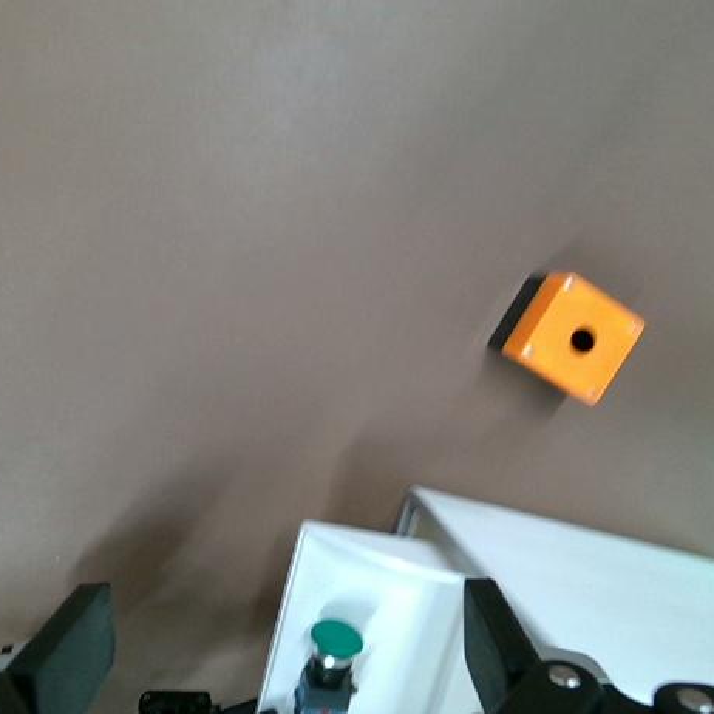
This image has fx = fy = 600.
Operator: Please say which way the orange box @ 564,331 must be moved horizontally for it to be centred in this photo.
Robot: Left
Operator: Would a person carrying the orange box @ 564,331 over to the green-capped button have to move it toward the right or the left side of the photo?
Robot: Left
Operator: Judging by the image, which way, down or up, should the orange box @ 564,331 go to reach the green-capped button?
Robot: Down
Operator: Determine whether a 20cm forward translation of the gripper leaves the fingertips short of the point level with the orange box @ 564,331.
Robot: Yes
